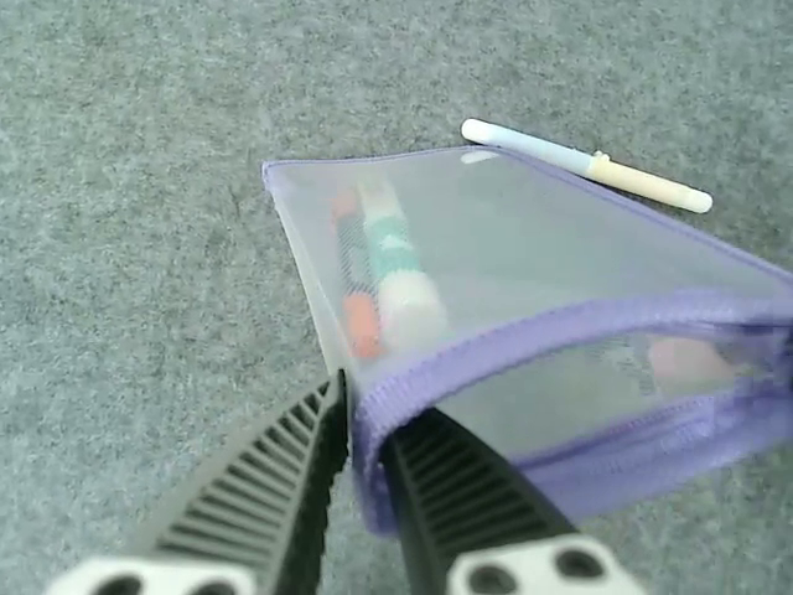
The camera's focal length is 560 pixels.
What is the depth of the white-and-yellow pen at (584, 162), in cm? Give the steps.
Real size ≈ 14.2 cm
Opposite edges: (462, 123), (711, 203)
Size in the image = sqrt((711 - 462)^2 + (203 - 123)^2) = 262 px
Depth = focal length * real size / size in the image = 560 * 14.2 / 262 = 30.4 cm
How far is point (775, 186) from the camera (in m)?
0.32
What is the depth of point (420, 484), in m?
0.10
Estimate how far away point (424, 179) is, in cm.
27.0
